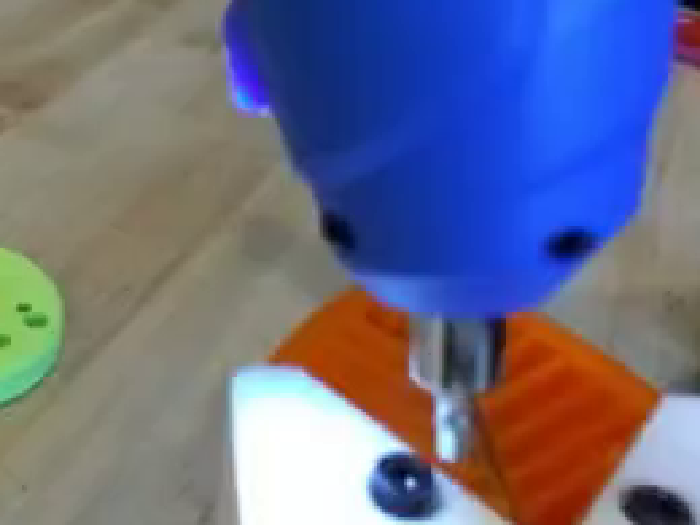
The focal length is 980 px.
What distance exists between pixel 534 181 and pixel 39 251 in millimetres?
373

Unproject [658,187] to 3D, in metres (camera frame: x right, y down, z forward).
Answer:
(0.181, -0.045, 0.627)

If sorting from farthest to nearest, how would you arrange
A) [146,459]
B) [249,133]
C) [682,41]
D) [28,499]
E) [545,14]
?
[682,41], [249,133], [146,459], [28,499], [545,14]

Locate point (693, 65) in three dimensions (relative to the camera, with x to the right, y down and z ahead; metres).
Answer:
(0.257, -0.150, 0.799)

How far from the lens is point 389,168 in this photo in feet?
0.343

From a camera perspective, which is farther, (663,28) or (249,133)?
(249,133)

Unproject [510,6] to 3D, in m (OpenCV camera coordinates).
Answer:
(0.014, -0.023, 0.092)

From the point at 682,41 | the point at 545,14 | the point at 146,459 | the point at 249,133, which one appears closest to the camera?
the point at 545,14

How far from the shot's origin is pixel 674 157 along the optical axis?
2.172 ft

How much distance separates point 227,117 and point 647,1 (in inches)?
19.47

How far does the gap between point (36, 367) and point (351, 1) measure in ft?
0.990

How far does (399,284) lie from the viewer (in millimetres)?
115

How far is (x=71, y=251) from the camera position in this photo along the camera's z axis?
44.5 cm

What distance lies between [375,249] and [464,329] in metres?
0.029

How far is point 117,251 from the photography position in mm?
453

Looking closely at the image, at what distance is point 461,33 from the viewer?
0.308 ft

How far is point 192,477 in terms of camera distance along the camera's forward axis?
358 millimetres

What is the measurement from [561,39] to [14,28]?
58.5 centimetres

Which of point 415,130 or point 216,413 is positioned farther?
point 216,413

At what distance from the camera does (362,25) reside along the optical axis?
0.316ft

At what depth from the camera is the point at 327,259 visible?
0.487m

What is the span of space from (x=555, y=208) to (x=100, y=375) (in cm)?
30.9
